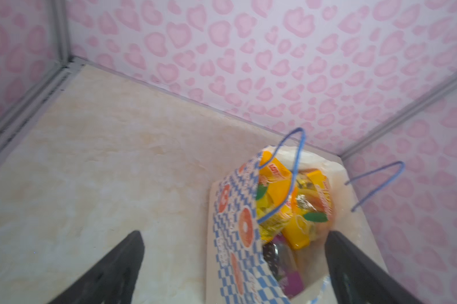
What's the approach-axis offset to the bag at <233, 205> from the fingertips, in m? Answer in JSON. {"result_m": 0.170}
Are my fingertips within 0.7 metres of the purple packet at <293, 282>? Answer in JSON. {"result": true}
